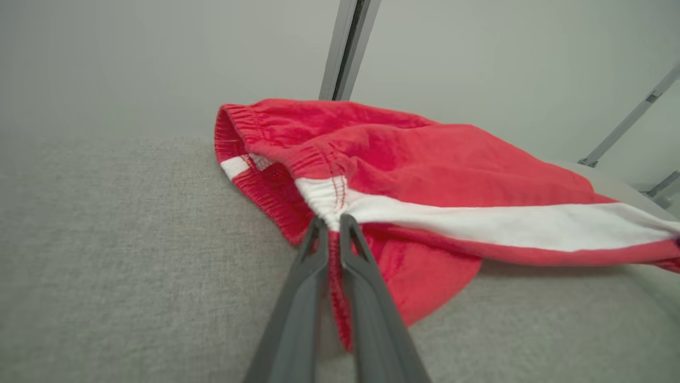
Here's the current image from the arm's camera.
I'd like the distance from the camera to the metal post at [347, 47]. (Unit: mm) 490 mm.
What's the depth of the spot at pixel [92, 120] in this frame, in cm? 44.1 cm.
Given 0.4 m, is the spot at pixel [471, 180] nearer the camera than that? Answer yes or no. Yes.
